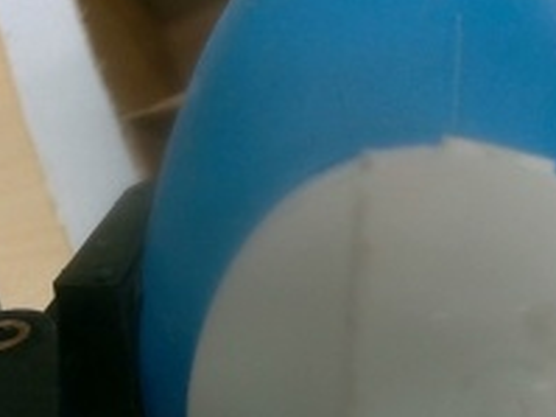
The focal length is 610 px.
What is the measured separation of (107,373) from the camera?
8.7cm

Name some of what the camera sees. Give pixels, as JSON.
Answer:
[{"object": "bottle", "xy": [403, 104]}]

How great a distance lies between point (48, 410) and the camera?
6.8 cm

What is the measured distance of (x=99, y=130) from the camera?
0.47 m

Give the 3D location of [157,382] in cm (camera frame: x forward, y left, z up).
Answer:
(8.5, 1.6, -2.4)

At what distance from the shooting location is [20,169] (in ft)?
1.62

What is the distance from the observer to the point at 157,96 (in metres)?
0.37

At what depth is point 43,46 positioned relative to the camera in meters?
0.47

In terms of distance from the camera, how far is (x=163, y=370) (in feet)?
0.27

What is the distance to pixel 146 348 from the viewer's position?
86 millimetres
